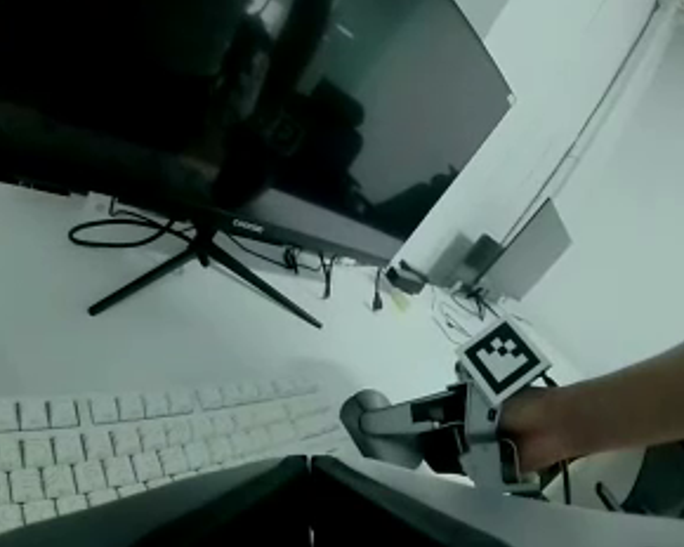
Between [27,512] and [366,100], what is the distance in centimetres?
46.8

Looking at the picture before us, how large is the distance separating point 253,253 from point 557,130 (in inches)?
55.26

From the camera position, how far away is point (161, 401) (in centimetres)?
23.9

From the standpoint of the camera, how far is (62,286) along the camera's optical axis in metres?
0.301

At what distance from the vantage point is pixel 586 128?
150.0 centimetres

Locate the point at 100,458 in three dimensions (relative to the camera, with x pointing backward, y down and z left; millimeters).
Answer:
(-182, 119, 153)

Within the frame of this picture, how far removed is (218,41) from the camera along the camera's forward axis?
0.266 meters

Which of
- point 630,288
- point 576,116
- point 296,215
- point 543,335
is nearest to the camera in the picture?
point 296,215

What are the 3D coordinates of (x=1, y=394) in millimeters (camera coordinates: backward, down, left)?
(-185, 88, 246)

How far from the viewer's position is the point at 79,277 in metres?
0.326

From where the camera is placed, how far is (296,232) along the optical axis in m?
0.477

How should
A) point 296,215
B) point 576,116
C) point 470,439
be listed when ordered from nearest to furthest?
1. point 470,439
2. point 296,215
3. point 576,116

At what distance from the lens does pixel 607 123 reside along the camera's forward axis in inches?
56.98

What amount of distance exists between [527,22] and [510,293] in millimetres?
1002

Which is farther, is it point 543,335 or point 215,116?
point 543,335

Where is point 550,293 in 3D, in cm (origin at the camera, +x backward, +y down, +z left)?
(-180.8, 10.3, -113.0)

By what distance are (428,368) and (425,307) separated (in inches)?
12.70

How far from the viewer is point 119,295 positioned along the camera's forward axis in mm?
335

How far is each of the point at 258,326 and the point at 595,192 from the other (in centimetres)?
197.5

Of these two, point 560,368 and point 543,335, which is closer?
point 560,368

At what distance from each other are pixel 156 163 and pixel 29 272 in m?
0.175

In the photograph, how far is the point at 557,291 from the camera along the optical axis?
1.788m

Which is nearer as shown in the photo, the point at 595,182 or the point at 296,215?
the point at 296,215
